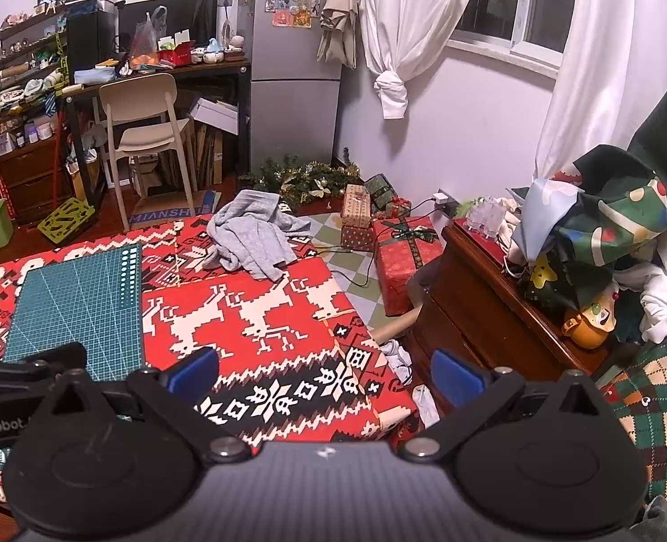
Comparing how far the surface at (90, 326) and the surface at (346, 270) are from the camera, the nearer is the surface at (90, 326).
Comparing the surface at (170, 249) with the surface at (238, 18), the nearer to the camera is the surface at (170, 249).
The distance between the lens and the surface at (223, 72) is 1.37 meters.
